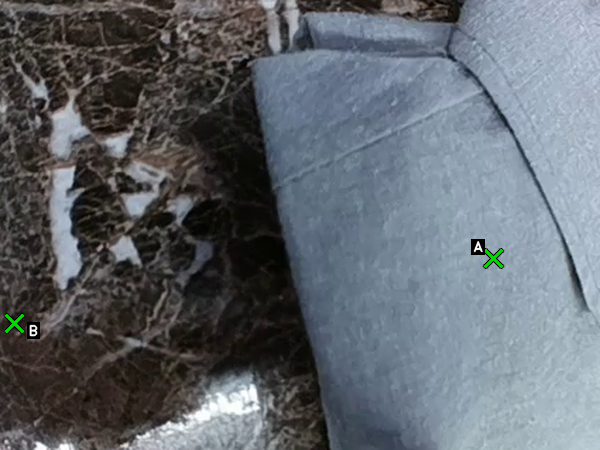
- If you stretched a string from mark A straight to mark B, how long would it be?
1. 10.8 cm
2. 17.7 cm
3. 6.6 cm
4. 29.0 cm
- 1
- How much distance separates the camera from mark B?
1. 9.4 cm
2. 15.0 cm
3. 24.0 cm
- 1
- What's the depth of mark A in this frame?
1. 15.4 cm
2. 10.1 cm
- 2
